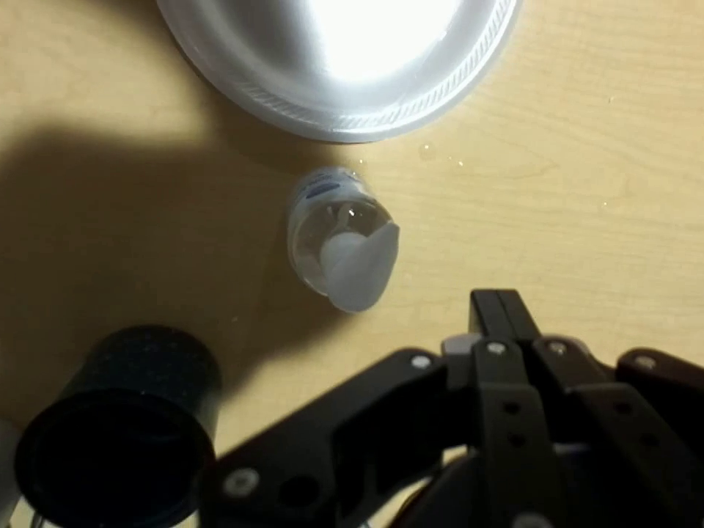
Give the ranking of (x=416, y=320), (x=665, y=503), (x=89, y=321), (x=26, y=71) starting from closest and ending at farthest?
(x=665, y=503), (x=26, y=71), (x=89, y=321), (x=416, y=320)

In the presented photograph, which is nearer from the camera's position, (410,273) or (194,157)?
(194,157)

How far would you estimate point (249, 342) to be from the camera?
15.72 inches

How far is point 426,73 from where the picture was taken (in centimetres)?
34.2

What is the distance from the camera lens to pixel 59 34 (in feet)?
1.040

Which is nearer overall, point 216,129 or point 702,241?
point 216,129

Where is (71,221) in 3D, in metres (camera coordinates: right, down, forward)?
(-0.174, -0.027, 0.352)

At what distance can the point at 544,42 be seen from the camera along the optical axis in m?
0.354

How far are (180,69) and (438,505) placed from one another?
0.313 metres

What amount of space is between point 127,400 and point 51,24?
0.697 ft

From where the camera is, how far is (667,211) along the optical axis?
1.349ft

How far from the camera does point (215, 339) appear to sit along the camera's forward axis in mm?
395

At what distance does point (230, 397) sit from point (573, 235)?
290 mm

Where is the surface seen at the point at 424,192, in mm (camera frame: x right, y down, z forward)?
(51, -51, 379)

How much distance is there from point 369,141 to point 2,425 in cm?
31.4

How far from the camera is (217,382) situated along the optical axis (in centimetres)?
38.5

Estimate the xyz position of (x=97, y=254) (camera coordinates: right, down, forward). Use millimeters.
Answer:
(-163, -6, 362)

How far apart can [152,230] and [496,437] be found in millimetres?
317

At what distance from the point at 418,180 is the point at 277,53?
0.123 m

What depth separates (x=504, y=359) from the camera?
12.1cm

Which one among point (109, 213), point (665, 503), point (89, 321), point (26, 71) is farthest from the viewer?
point (89, 321)

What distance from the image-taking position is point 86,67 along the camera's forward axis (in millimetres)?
324
